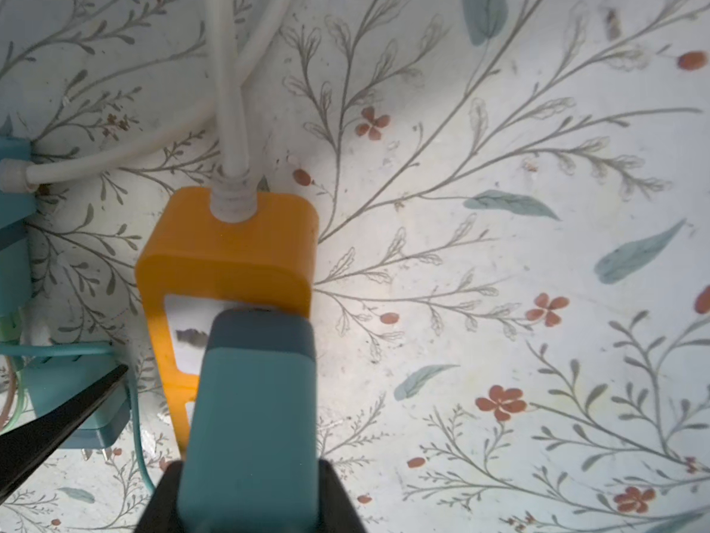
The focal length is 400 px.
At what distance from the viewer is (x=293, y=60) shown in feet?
0.49

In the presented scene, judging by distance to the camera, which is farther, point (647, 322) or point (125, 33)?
point (647, 322)

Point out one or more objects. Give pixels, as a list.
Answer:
- boxy teal charger plug (251, 420)

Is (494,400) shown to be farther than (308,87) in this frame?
Yes

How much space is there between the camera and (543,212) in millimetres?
178

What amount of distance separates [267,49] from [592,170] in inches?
5.03

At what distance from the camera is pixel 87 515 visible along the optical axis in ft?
0.77

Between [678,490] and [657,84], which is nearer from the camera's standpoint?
[657,84]

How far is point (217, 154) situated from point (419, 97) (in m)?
0.08

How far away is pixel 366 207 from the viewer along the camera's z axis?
0.567 ft

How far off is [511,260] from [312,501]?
0.446 feet

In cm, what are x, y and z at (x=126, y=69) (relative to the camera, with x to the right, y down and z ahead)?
(-9.3, -7.6, 14.7)

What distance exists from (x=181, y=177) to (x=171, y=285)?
0.235ft

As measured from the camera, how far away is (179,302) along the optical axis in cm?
11.2

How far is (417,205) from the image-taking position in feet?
0.57

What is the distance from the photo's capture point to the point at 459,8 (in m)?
0.15

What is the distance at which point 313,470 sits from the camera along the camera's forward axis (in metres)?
0.08

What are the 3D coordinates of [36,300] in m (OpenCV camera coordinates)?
(-0.167, 0.017, 0.178)
